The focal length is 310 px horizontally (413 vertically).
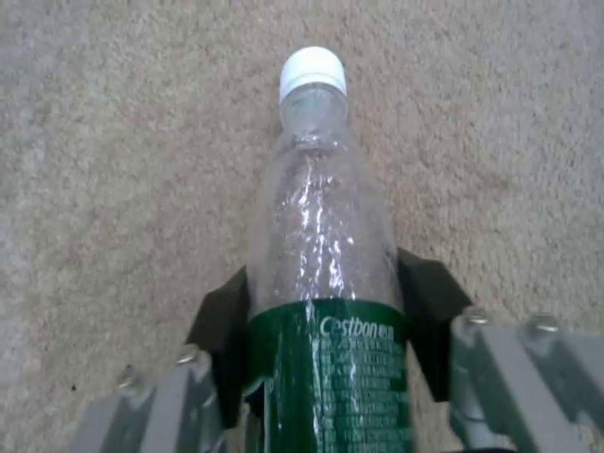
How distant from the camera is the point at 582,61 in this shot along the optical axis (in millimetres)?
193

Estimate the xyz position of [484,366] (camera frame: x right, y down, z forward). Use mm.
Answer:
(41, 25, 69)

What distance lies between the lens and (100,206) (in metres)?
0.146

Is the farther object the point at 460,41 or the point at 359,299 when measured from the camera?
the point at 460,41

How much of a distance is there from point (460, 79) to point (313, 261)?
0.147 metres

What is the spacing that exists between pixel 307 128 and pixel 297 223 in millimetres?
32

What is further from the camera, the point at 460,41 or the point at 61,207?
the point at 460,41

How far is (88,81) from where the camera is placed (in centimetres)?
16.0

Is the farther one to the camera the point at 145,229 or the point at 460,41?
the point at 460,41

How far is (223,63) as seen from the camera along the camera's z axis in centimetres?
17.0

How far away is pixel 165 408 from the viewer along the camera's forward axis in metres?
0.065

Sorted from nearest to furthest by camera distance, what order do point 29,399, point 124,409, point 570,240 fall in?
point 124,409 < point 29,399 < point 570,240

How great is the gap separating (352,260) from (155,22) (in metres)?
0.156

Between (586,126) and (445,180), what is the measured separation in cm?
9.6

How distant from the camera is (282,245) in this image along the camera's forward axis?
3.83 inches

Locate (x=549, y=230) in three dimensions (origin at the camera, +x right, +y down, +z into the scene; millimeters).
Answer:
(132, 4, 163)

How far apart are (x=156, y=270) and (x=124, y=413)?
0.079 m

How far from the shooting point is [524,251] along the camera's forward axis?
15.9 centimetres

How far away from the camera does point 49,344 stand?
130 mm

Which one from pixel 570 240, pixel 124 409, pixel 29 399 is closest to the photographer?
pixel 124 409

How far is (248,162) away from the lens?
15.7 cm

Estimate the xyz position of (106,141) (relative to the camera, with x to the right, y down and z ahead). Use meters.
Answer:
(-0.098, -0.030, 0.153)

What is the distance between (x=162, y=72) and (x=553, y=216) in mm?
220
